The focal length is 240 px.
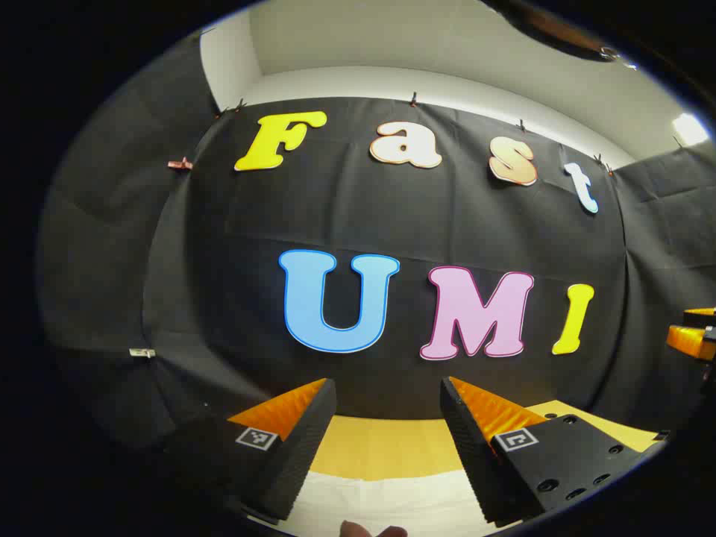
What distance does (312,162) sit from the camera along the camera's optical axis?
665 mm

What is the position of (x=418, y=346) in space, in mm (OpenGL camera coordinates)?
(165, -252, -628)

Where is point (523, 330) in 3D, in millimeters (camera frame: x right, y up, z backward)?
(511, -224, -590)

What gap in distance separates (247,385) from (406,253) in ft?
2.37

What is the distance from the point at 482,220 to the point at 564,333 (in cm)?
54.5

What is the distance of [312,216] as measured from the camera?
0.65 metres

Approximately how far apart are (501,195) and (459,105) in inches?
21.29

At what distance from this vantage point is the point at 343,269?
2.101ft

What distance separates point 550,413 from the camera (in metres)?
0.50

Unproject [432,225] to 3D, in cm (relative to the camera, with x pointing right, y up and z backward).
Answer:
(20.7, 13.9, -64.1)

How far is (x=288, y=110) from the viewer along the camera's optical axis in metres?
0.69

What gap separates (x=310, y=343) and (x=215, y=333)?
34.3cm

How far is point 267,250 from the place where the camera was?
65.4 cm

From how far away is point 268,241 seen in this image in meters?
0.66

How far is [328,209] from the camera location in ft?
2.13

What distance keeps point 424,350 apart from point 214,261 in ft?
2.33

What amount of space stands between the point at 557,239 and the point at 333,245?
28.69 inches

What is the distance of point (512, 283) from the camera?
23.93 inches
